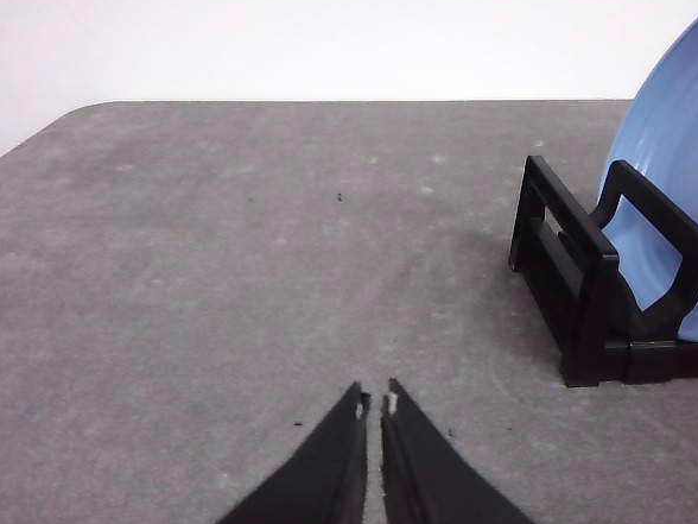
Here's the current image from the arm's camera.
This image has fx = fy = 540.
Q1. What's the spatial distance between point (606, 43) and the blue plate at (692, 163)?
A1. I get 398 millimetres.

Q2. Depth-wise, how much farther is the blue plate at (692, 163) than point (84, 500)?
A2. 92 millimetres behind.

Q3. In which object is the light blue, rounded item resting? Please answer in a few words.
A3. In the black rack

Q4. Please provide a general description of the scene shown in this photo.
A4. The photo shows a mostly bare grey surface in front of a plain white background. On the right, a light blue, rounded object that looks like a plate is held upright in a black rack, and both are partly cut off by the edge of the image. The dark tips of a gripper are visible at the bottom of the view.

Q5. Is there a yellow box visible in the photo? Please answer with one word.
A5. No

